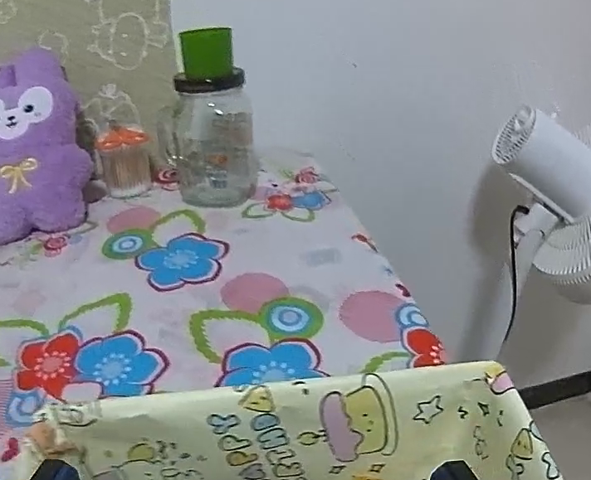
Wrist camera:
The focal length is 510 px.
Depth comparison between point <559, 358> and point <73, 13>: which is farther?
point <559, 358>
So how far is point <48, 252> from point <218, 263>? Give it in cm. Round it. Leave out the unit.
18
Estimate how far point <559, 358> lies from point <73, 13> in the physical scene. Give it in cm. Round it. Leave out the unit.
119
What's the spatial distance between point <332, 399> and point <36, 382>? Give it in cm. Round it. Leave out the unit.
24
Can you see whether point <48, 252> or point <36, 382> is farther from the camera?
point <48, 252>
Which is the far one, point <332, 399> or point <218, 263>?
point <218, 263>
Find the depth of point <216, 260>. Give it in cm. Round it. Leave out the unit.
45
